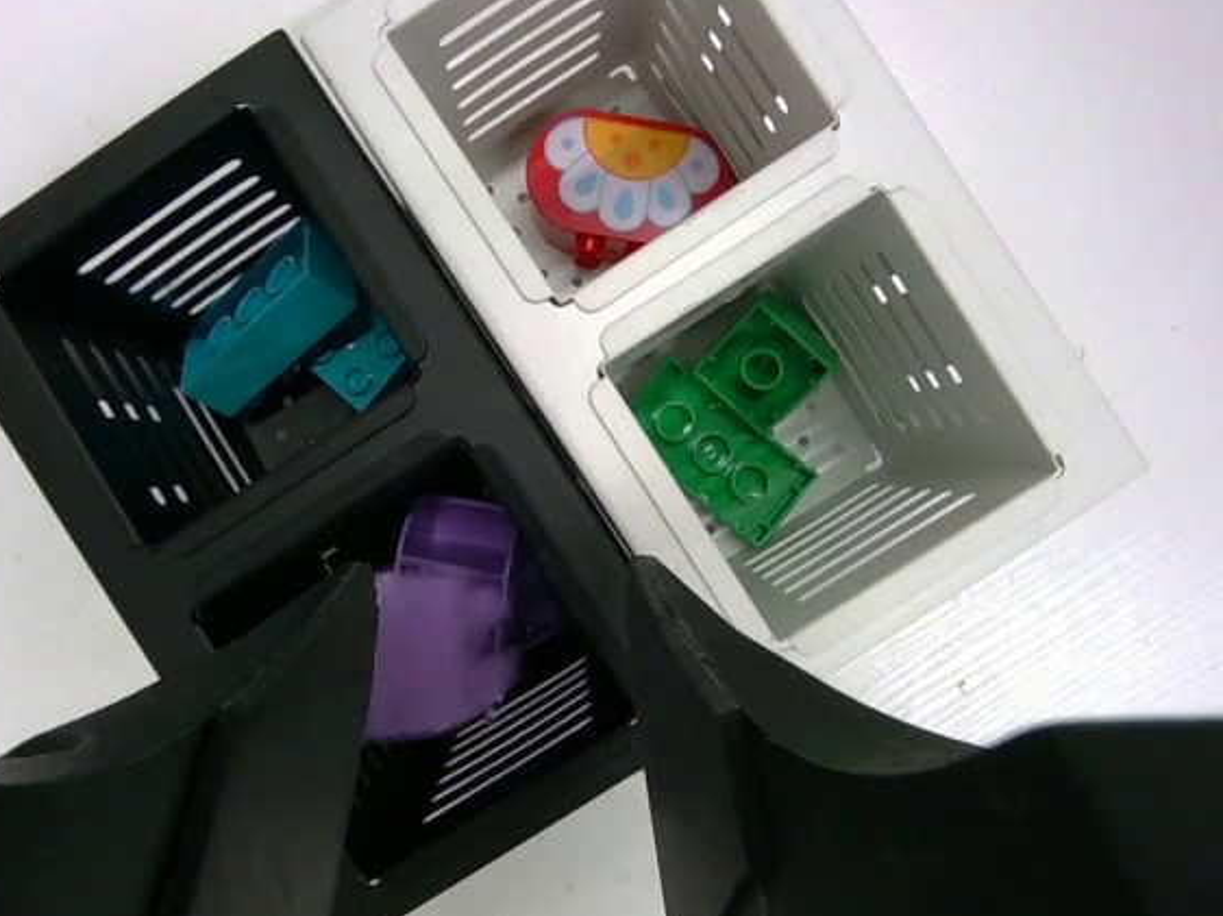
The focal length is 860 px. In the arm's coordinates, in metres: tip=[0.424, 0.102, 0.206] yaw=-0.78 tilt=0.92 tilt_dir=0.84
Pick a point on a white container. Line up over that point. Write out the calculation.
White container: pixel (1052, 405)
Spot straight below the gripper: (523, 561)
Gap right in the picture ≈ 0.118 m
Gap up in the picture ≈ 0.032 m
Picture right, in the arm's axes = (cos(yaw), sin(yaw)) = (cos(-0.78), sin(-0.78)) = (0.711, -0.703)
Picture up, in the arm's axes = (-sin(yaw), cos(yaw)) = (0.703, 0.711)
Move = gap right × picture right + gap up × picture up = 0.118 × (0.711, -0.703) + 0.032 × (0.703, 0.711) = (0.106, -0.060) m
Goal = tip + move = (0.424, 0.102) + (0.106, -0.060) = (0.530, 0.042) m
Length of the move = √(0.106² + (-0.060)²) = 0.122 m
Lined up already (within 0.02 m)? 0.122 ≥ 0.02, so no
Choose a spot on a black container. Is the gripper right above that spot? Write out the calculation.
Black container: pixel (90, 266)
Spot straight below the gripper: (523, 561)
Gap right in the picture ≈ -0.111 m
Gap up in the picture ≈ 0.075 m
Picture right, in the arm's axes = (cos(yaw), sin(yaw)) = (cos(-0.78), sin(-0.78)) = (0.711, -0.703)
Picture up, in the arm's axes = (-sin(yaw), cos(yaw)) = (0.703, 0.711)
Move = gap right × picture right + gap up × picture up = -0.111 × (0.711, -0.703) + 0.075 × (0.703, 0.711) = (-0.026, 0.131) m
Goal = tip + move = (0.424, 0.102) + (-0.026, 0.131) = (0.398, 0.233) m
Length of the move = √((-0.026)² + 0.131²) = 0.134 m
Lined up (within 0.02 m)? 0.134 ≥ 0.02, so no
